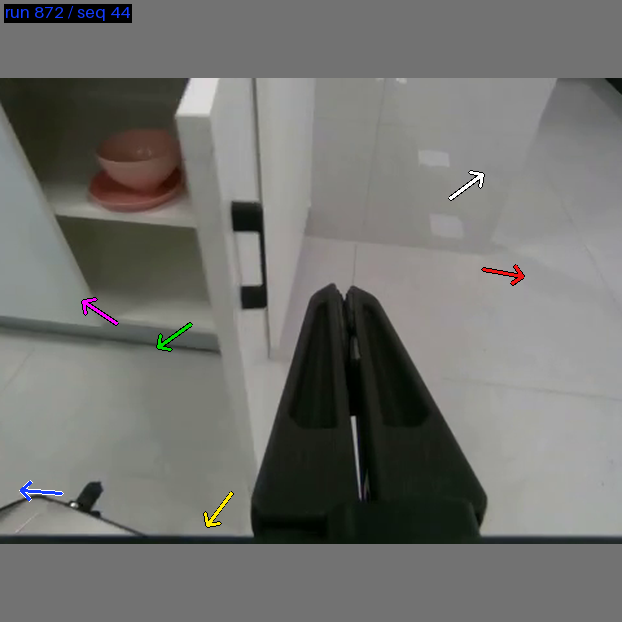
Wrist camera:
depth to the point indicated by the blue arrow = 81.7 cm
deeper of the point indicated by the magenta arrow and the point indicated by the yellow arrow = The point indicated by the magenta arrow
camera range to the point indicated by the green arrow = 105.6 cm
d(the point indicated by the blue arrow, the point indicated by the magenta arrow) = 39.0 cm
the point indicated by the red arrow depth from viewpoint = 126.3 cm
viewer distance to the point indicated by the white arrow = 120.9 cm
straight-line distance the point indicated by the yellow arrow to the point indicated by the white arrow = 113.4 cm
